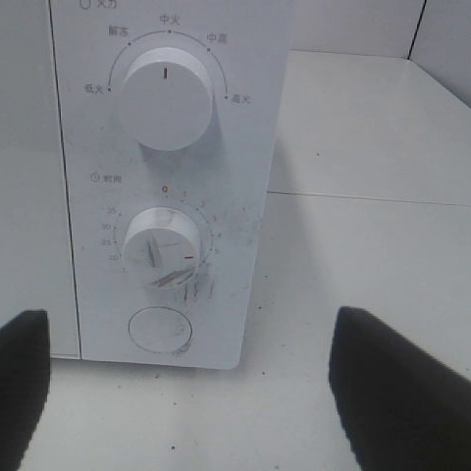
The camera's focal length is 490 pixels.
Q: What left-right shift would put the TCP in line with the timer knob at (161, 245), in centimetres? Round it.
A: 1 cm left.
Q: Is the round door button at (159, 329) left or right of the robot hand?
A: Left.
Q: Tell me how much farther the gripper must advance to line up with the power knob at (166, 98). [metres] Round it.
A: 0.09 m.
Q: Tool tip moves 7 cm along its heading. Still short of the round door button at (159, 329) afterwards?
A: Yes.
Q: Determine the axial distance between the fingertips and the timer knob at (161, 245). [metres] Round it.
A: 0.10 m.
